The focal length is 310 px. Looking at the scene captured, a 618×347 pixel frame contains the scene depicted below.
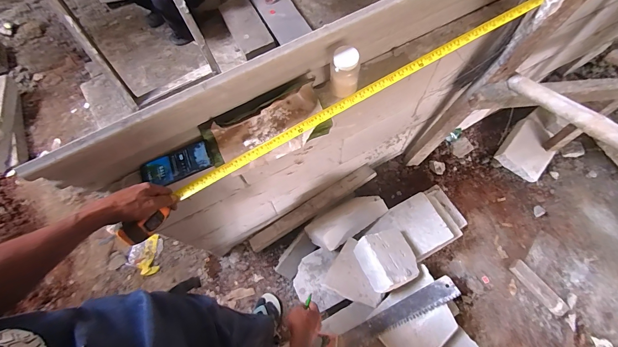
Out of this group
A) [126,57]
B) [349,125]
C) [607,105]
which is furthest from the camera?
[126,57]

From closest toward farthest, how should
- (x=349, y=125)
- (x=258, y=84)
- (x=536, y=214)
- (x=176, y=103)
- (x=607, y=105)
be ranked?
1. (x=176, y=103)
2. (x=258, y=84)
3. (x=349, y=125)
4. (x=607, y=105)
5. (x=536, y=214)

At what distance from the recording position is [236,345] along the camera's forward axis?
1.530 feet

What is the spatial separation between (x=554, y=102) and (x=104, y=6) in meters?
2.282

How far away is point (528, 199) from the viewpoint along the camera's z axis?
4.674 feet

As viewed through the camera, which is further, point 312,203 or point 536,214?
point 536,214

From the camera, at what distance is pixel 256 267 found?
1.311 metres

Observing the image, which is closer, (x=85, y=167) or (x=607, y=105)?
(x=85, y=167)

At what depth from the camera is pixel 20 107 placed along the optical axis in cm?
161.3

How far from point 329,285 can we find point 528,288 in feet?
2.710

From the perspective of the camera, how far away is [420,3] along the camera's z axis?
681 millimetres

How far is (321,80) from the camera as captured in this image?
77.8 cm

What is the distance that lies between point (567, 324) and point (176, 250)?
1.652 metres

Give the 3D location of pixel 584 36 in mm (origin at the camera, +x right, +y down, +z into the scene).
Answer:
(1067, -533, 1197)

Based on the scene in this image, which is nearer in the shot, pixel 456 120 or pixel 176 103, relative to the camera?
pixel 176 103

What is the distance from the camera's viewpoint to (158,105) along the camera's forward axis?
0.560m

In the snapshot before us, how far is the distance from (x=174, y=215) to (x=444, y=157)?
120.5cm

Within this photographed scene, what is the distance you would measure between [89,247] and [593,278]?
2160 mm

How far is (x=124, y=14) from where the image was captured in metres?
1.843

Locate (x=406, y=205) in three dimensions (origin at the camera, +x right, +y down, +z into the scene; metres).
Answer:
(0.363, 0.119, 1.155)

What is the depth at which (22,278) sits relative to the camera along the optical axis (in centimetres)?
41.3

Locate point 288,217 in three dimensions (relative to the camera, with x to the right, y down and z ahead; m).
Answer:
(-0.082, 0.179, 1.254)

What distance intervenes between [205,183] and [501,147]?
1.401 meters
